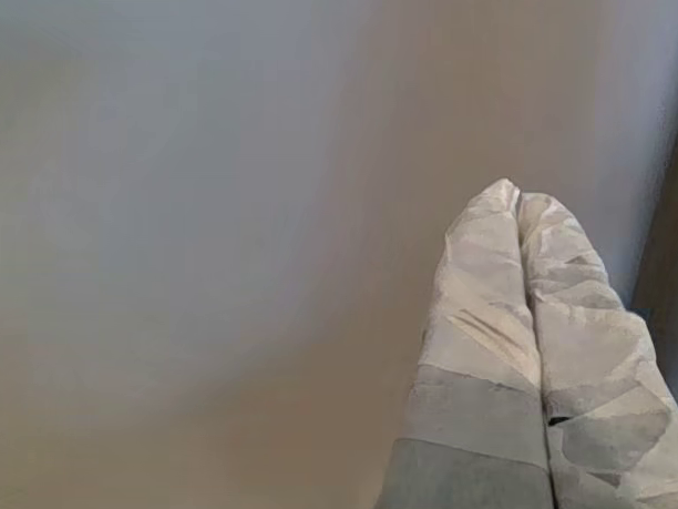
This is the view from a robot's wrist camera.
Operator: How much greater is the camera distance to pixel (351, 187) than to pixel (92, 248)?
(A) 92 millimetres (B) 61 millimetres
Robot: (B) 61 millimetres
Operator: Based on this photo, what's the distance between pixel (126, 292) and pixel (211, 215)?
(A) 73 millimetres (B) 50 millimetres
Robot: (B) 50 millimetres
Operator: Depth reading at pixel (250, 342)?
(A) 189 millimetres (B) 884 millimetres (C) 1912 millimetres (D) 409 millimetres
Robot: (D) 409 millimetres
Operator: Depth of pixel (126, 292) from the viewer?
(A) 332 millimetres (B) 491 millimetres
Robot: (A) 332 millimetres
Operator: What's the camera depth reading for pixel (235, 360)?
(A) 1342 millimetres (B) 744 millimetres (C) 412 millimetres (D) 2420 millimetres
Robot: (C) 412 millimetres
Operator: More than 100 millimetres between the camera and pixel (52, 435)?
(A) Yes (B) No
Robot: (A) Yes
